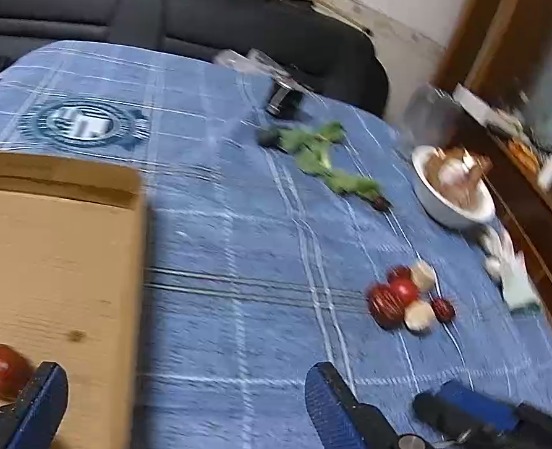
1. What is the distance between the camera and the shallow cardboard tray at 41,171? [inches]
10.5 in
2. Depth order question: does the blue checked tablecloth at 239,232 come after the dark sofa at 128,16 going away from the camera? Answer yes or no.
no
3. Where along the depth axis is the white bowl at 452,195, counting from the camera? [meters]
0.513 m
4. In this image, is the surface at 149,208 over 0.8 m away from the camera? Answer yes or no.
no
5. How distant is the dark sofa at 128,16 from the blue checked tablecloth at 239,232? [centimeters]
117.0 cm
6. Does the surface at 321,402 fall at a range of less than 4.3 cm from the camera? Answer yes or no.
no
